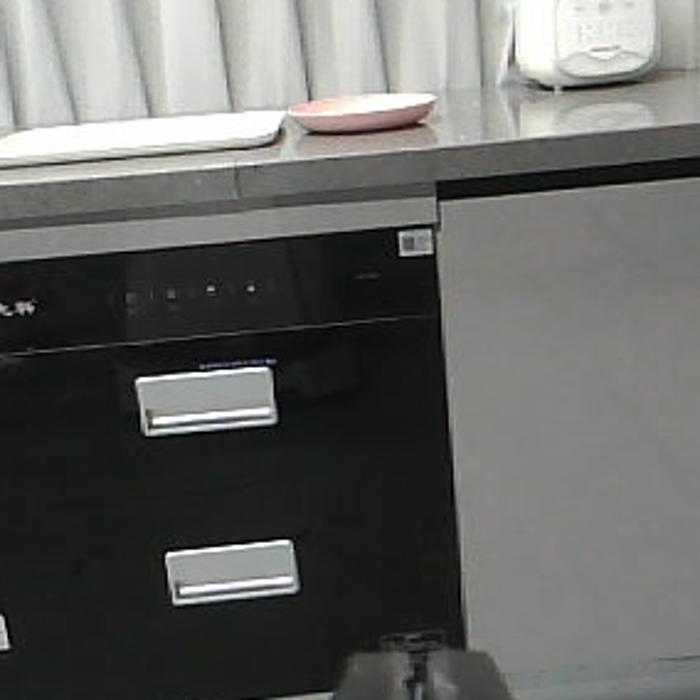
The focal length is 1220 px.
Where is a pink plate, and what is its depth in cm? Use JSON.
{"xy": [363, 112], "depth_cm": 154.1}
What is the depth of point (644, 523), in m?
1.607
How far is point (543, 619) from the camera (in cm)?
165.6
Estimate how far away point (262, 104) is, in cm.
199.9
